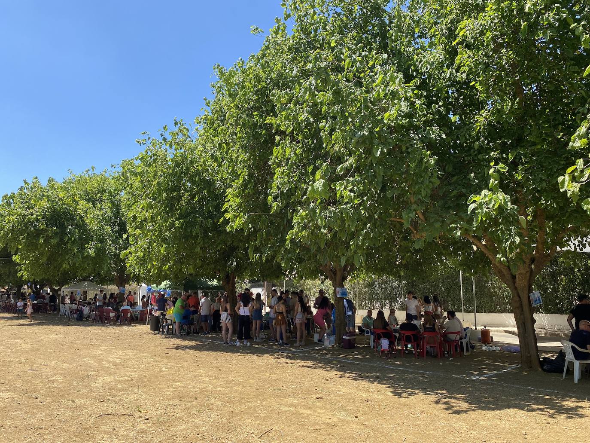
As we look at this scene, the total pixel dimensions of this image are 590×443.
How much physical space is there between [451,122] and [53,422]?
319 inches

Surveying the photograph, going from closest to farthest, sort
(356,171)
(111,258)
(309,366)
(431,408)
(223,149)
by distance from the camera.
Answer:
(431,408) < (356,171) < (309,366) < (223,149) < (111,258)

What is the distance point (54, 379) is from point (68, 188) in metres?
26.1

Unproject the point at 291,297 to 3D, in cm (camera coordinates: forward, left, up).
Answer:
(1611, 12, -271)

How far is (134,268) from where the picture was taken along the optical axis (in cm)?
1783

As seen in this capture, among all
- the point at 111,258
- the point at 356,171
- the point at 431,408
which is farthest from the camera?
the point at 111,258

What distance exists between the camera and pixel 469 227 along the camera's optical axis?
268 inches

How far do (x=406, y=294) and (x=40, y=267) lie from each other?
19.3m

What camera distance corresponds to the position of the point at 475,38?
7945 mm

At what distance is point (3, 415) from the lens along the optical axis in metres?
5.87

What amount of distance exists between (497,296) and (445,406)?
14756 millimetres

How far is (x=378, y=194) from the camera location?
7.83 metres

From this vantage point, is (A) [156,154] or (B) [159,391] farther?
(A) [156,154]

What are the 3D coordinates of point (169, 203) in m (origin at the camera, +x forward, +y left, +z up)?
(13.32, 3.72, 0.55)

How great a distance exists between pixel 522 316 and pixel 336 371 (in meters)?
4.27

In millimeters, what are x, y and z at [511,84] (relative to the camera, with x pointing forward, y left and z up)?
(7852, -3782, 2391)

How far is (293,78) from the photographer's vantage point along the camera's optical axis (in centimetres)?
925

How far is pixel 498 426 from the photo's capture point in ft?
18.7

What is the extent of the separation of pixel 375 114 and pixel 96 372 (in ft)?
24.0

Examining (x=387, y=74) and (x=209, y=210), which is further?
(x=209, y=210)

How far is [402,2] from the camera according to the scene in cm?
1059

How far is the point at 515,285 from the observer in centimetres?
990

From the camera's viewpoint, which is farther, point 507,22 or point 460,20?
point 460,20
